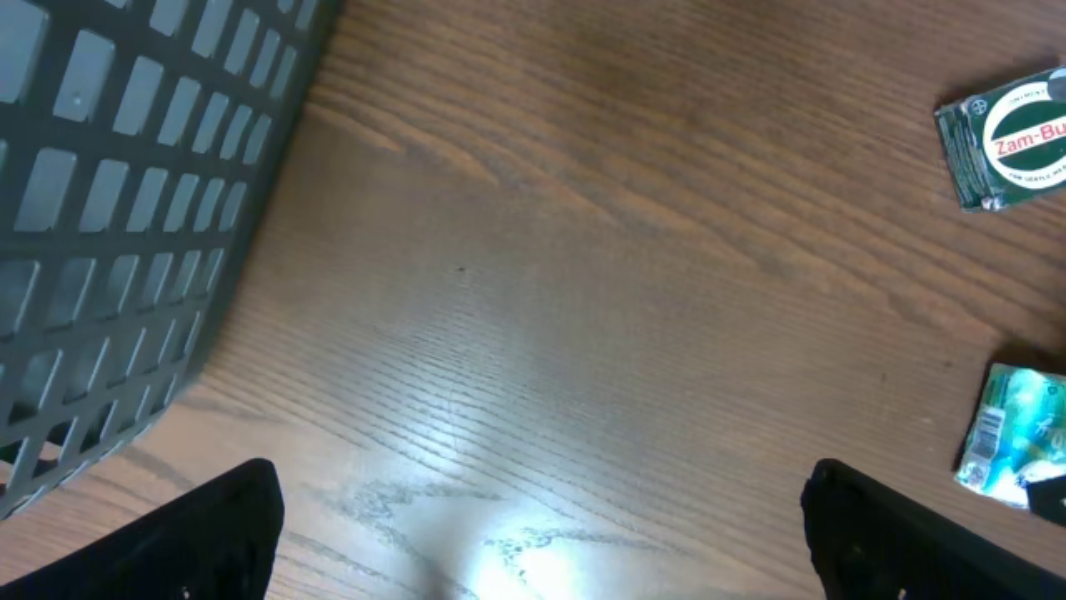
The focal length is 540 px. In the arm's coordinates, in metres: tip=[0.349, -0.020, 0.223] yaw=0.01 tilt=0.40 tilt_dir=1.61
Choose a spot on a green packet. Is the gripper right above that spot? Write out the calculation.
Green packet: at (1016, 440)
Spot straight below the gripper: (539, 334)
Gap right in the picture ≈ 0.271 m
Gap up in the picture ≈ -0.054 m
Picture right, in the arm's axes = (cos(yaw), sin(yaw)) = (cos(0.01), sin(0.01)) = (1.000, 0.010)
Picture up, in the arm's axes = (-sin(yaw), cos(yaw)) = (-0.010, 1.000)
Move = gap right × picture right + gap up × picture up = 0.271 × (1.000, 0.010) + (-0.054) × (-0.010, 1.000) = (0.272, -0.051) m
Target = tip + move = (0.349, -0.020) + (0.272, -0.051) = (0.621, -0.071) m
Distance to move = √(0.272² + (-0.051)²) = 0.277 m
Lined up (within 0.02 m)? 0.277 ≥ 0.02, so no
